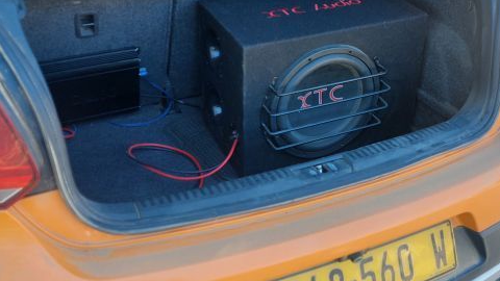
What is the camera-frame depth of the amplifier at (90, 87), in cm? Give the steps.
Edge pixels: (45, 78), (140, 61)
Real size across the view ≈ 35.6 cm
Apparent size = √((140 - 45)² + (78 - 61)²) = 97 px
Focal length ≈ 610 px
Depth = focal length · real size / apparent size = 610 · 35.6 / 97 = 223.9 cm
